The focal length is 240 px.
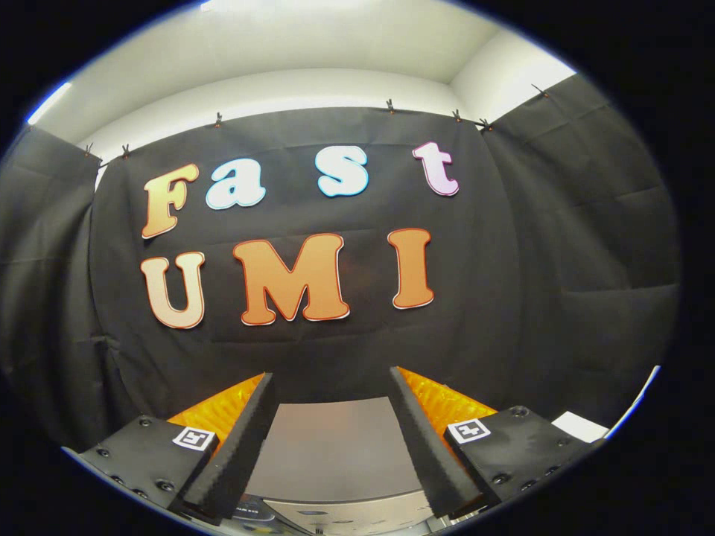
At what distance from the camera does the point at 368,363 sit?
0.77 meters

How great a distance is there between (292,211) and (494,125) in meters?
1.22

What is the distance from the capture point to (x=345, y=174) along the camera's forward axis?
2.653 feet

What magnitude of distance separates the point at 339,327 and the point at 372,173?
641mm

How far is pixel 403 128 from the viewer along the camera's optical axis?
0.87 metres

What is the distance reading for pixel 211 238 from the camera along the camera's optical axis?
2.347ft

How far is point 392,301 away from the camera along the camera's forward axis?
2.620ft

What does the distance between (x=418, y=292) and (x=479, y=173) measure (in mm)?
684

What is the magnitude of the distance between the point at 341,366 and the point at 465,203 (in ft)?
2.80

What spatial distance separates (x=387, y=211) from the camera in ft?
2.67

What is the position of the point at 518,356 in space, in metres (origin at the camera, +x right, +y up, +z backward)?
(0.793, -0.472, -0.881)

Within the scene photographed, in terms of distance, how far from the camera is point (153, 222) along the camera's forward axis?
2.212 ft

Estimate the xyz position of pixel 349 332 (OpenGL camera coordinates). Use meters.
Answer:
(-0.022, -0.243, -0.766)

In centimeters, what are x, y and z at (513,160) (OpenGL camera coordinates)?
(79.4, 60.3, -87.0)

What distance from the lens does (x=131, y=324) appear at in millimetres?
608

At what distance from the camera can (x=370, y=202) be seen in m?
0.81

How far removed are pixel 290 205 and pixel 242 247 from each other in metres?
0.23

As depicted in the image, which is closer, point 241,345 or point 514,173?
point 241,345

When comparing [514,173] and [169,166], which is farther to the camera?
[514,173]

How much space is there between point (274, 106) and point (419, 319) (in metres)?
1.23
